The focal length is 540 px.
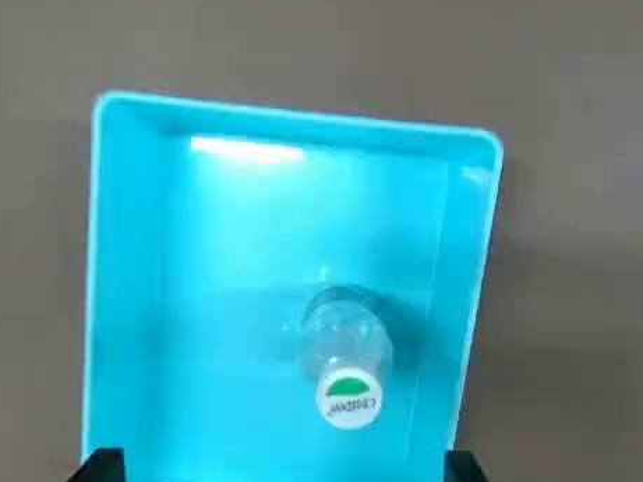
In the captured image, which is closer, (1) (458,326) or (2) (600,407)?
(1) (458,326)

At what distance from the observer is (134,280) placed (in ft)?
1.300

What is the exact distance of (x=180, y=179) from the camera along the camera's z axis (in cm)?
42.3

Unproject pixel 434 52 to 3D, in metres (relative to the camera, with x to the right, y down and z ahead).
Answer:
(0.083, -0.138, 0.408)

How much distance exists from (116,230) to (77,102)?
4.96 inches

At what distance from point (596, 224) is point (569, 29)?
14.4 cm

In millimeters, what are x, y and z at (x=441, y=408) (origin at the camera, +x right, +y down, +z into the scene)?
(81, 114, 359)

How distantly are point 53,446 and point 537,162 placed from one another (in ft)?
1.512

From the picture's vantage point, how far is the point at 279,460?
0.444 m

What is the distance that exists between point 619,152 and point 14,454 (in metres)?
0.553

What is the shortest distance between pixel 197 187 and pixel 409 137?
0.171 meters

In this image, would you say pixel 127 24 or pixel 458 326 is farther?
pixel 127 24

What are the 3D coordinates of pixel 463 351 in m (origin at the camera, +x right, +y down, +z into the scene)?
(0.087, 0.068, 0.329)

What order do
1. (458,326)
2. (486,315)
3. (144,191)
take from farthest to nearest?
(486,315), (144,191), (458,326)

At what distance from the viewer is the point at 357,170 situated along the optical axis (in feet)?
1.371

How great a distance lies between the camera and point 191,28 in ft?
1.356

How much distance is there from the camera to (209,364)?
437 millimetres

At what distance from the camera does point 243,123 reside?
0.361m

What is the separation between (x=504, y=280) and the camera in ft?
1.387

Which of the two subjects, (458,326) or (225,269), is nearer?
(458,326)

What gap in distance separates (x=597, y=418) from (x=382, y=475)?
0.596 ft

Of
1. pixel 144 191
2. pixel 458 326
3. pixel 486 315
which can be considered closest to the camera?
pixel 458 326

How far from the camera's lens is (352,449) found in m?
0.440
